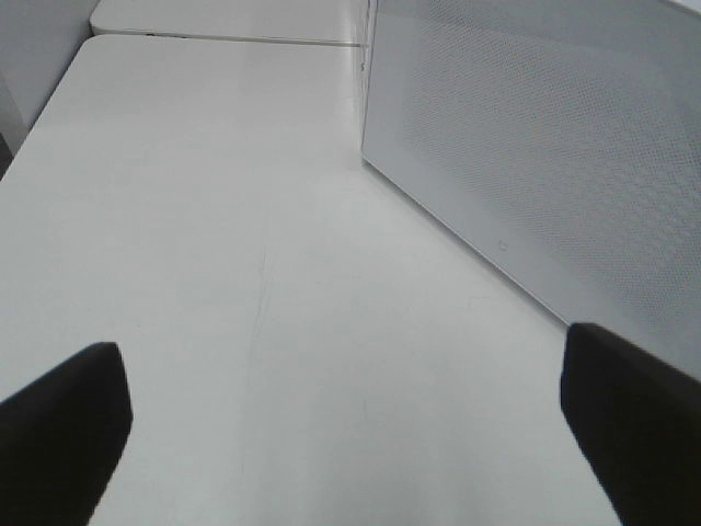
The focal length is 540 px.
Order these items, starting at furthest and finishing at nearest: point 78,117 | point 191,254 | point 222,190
point 78,117, point 222,190, point 191,254

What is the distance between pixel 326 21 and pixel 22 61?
0.385 m

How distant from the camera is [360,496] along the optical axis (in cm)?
33.9

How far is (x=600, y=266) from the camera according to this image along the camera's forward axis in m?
0.384

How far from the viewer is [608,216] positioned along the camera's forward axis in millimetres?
361

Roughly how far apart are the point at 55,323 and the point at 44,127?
26.5 centimetres

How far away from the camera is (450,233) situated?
19.51 inches

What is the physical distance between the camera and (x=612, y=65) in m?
0.315

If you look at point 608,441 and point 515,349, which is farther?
point 515,349

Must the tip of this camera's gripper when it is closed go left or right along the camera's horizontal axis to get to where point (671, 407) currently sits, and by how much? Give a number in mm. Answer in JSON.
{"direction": "right", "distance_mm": 51}

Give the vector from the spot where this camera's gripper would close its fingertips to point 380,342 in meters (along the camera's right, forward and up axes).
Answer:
(0.025, 0.294, -0.048)

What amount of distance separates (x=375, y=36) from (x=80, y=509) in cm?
42.9

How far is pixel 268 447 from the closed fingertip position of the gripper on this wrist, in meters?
0.264

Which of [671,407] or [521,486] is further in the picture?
[521,486]

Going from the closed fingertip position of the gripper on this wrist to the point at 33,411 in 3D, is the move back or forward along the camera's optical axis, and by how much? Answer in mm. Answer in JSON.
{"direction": "back", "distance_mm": 32}

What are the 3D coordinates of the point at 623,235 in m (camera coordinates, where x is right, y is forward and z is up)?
(0.181, 0.358, 0.003)

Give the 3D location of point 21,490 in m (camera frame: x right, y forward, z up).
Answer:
(-0.050, 0.083, -0.038)

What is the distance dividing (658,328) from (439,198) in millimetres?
200

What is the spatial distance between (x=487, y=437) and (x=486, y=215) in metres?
0.176

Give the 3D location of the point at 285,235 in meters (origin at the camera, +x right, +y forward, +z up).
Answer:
(-0.057, 0.486, 0.004)

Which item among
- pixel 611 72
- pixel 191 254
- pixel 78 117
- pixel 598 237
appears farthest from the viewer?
pixel 78 117

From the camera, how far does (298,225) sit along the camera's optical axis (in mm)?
495

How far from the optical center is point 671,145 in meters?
0.309

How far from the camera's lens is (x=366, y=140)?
0.538 metres

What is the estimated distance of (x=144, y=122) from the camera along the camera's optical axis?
59.2cm

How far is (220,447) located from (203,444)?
0.012 m

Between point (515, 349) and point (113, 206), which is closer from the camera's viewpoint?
point (515, 349)
